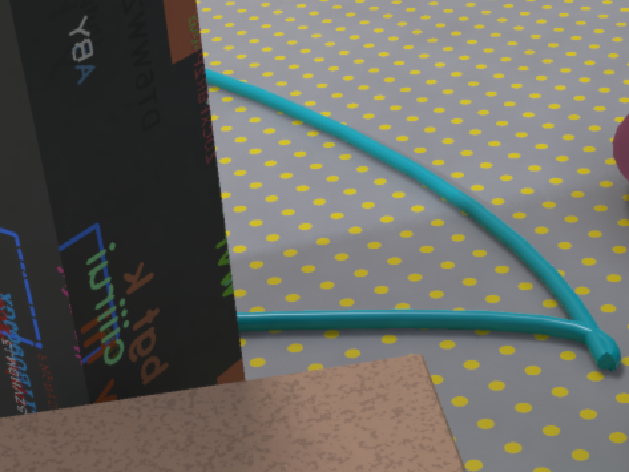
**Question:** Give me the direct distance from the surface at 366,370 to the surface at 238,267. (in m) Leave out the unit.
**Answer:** 0.173

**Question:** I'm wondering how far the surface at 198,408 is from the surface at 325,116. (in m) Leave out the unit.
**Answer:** 0.287

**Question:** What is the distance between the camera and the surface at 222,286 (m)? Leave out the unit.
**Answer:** 0.383

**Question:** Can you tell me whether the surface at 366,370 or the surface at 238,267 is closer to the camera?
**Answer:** surface at 366,370

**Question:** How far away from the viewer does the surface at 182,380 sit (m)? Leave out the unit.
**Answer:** 0.379

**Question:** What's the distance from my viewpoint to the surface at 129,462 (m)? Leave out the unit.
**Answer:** 0.327

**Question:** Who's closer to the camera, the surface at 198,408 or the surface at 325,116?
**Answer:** surface at 198,408

